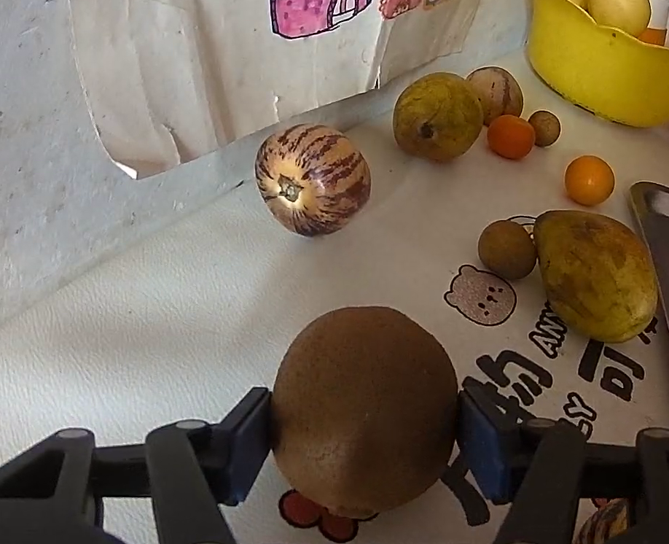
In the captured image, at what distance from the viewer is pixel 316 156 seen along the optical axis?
231 mm

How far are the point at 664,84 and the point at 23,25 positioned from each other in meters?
0.48

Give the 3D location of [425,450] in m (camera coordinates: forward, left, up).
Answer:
(0.128, -0.022, -0.044)

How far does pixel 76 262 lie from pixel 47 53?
8.9 cm

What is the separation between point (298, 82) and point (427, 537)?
0.685ft

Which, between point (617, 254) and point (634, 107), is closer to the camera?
point (617, 254)

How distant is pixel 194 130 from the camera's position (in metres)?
0.20

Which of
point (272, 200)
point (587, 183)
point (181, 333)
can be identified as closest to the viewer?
point (181, 333)

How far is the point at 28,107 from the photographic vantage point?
15.5cm

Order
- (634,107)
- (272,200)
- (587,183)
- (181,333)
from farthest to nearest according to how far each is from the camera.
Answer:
(634,107) → (587,183) → (272,200) → (181,333)

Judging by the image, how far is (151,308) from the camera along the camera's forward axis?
204mm

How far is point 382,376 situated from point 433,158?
0.21 m

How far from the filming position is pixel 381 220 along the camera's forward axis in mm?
278

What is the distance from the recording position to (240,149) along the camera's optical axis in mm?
259

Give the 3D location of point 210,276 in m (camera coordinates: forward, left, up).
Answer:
(0.224, 0.052, -0.002)

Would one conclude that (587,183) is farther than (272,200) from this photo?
Yes

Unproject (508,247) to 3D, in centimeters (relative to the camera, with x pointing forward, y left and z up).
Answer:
(25.0, -8.3, 1.2)

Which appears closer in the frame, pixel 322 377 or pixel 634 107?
pixel 322 377

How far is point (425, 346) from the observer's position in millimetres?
143

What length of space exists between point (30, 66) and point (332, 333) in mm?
130

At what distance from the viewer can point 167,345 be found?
0.19 meters

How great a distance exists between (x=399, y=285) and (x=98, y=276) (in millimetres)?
132

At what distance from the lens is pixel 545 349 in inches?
9.02
